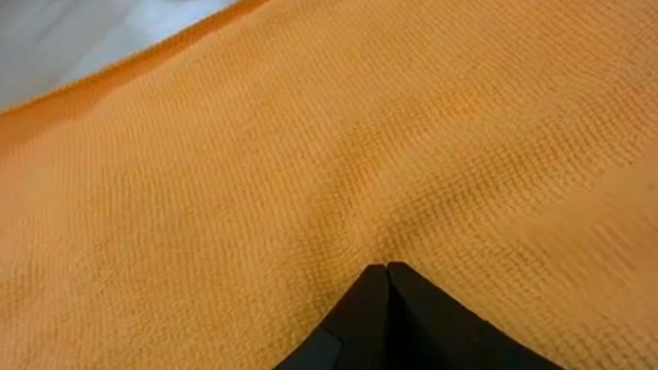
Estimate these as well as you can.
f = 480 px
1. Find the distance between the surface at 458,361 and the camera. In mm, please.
roughly 62 millimeters
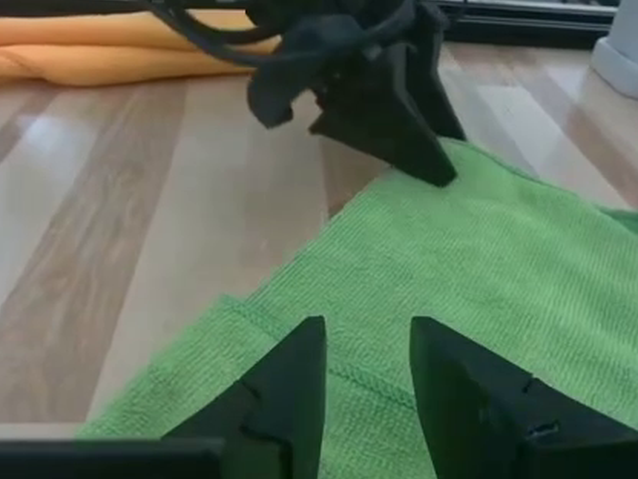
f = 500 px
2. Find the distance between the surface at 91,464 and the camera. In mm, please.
roughly 34 millimeters
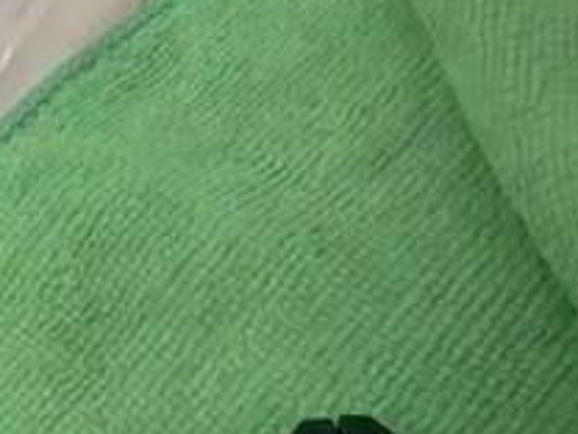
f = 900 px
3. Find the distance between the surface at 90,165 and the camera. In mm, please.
roughly 155 millimeters
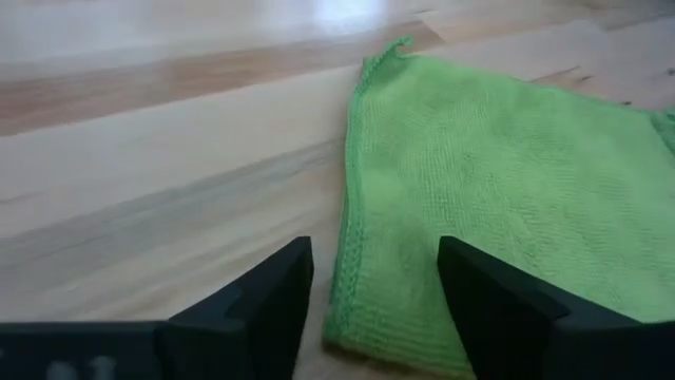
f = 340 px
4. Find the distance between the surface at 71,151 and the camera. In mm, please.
roughly 111 millimeters
